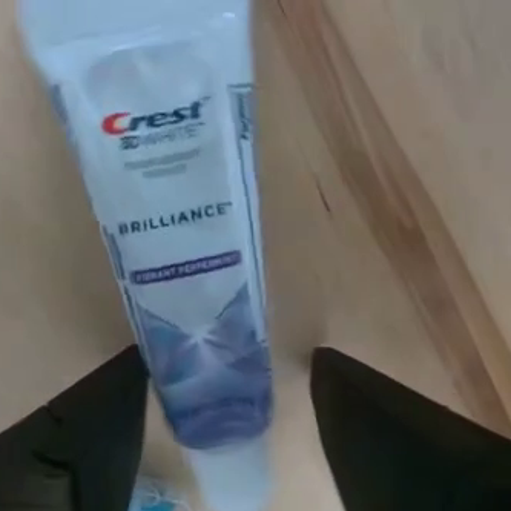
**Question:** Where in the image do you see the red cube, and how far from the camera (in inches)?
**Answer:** The camera can't see the red cube from here.

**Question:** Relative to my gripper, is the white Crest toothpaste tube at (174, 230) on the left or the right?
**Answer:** Confirmed: left.

